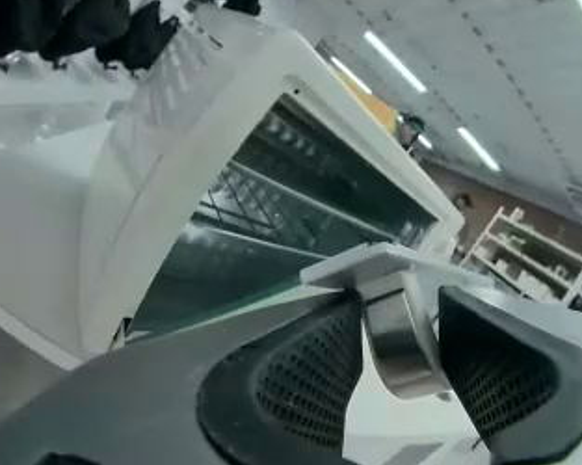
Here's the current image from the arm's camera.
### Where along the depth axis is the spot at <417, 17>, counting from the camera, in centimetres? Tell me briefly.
The camera is separated from the spot at <417, 17> by 251.8 cm.

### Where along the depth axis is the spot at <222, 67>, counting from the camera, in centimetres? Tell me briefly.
The camera is separated from the spot at <222, 67> by 14.5 cm.

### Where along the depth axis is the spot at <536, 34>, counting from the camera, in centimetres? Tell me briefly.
The camera is separated from the spot at <536, 34> by 139.1 cm.

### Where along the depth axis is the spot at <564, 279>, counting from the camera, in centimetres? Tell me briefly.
The camera is separated from the spot at <564, 279> by 281.8 cm.

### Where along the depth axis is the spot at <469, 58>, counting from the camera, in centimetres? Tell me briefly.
The camera is separated from the spot at <469, 58> by 247.1 cm.

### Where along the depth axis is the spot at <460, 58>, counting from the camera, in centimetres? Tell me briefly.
The camera is separated from the spot at <460, 58> by 262.3 cm.

